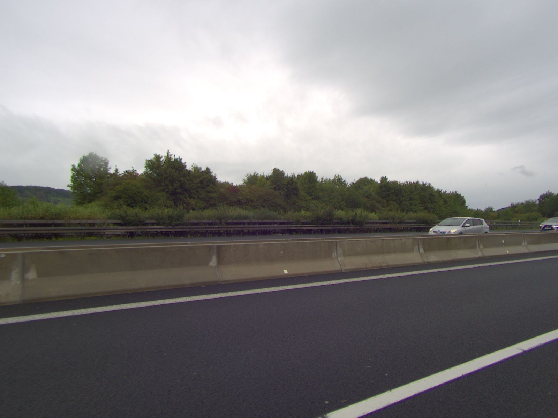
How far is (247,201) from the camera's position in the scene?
5445 cm

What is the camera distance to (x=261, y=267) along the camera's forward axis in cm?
793

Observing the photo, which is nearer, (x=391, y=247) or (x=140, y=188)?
(x=391, y=247)

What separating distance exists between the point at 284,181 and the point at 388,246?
52.9m

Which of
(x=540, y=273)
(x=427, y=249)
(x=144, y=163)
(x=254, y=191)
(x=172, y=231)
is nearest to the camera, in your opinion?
(x=540, y=273)

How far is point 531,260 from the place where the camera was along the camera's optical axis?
38.1ft

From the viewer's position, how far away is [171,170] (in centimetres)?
4713

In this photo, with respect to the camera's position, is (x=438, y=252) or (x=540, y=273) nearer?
(x=540, y=273)

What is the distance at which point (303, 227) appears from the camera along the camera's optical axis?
95.2ft

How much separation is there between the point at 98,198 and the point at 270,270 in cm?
4439

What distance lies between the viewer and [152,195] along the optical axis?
45.4 meters

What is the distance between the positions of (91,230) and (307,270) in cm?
1704

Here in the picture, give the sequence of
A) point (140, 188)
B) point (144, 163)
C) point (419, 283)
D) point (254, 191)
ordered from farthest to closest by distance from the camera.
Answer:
point (254, 191) > point (144, 163) > point (140, 188) > point (419, 283)

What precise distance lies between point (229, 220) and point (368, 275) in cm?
1745

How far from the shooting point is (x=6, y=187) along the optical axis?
3812 centimetres

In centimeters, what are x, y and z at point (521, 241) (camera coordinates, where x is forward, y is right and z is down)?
(1520, 1028, 134)

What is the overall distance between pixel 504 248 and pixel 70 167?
51859 millimetres

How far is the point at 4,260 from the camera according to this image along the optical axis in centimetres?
535

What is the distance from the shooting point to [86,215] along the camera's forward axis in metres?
19.8

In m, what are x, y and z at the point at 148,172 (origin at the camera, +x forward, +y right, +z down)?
(47.15, -18.25, -4.87)

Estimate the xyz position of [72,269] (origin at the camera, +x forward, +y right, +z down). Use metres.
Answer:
(5.87, -3.66, 1.03)

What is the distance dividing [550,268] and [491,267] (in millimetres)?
1490
